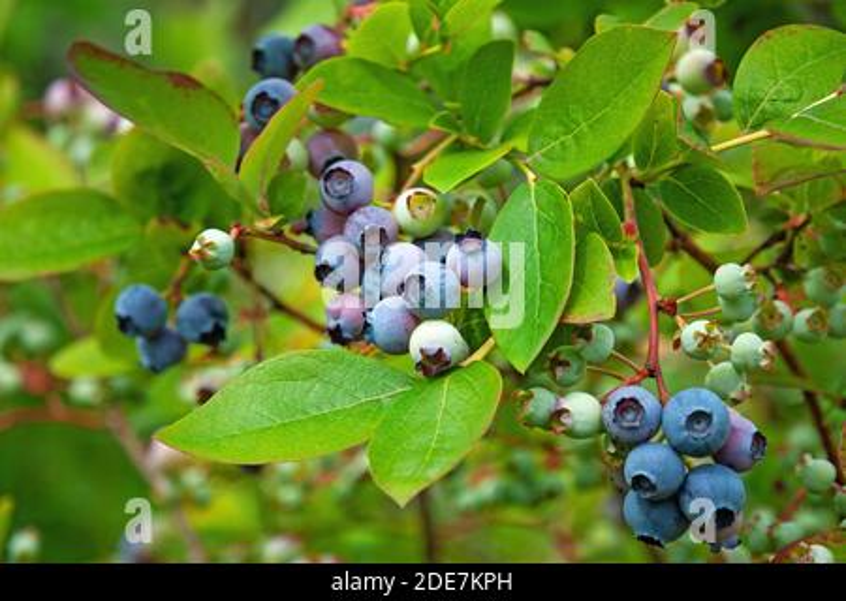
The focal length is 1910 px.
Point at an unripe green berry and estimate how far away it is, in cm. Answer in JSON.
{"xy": [578, 416], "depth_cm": 39.6}
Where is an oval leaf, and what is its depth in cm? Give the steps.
Location: (290, 410)
Edges: (164, 442), (412, 378)
Size in pixels = √((412 − 164)² + (442 − 378)²) = 256 px
Real size ≈ 5.3 cm
Distance from the camera = focal length × real size ÷ size in pixels = 1910 × 5.3 ÷ 256 = 39.5 cm
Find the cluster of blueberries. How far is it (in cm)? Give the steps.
Location: (156, 331)
Edges: (117, 322), (226, 327)
Size in pixels = √((226 − 117)² + (327 − 322)²) = 109 px
Real size ≈ 2.8 cm
Distance from the camera = focal length × real size ÷ size in pixels = 1910 × 2.8 ÷ 109 = 49.1 cm
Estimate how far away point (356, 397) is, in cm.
40.0
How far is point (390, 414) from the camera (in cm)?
39.5
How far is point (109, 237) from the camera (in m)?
0.517
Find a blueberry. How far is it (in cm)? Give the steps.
Location: (653, 472)
Edges: (626, 459), (681, 483)
Size in pixels = √((681 − 626)² + (483 − 459)²) = 60 px
Real size ≈ 1.2 cm
Distance from the camera = focal length × real size ÷ size in pixels = 1910 × 1.2 ÷ 60 = 38.2 cm
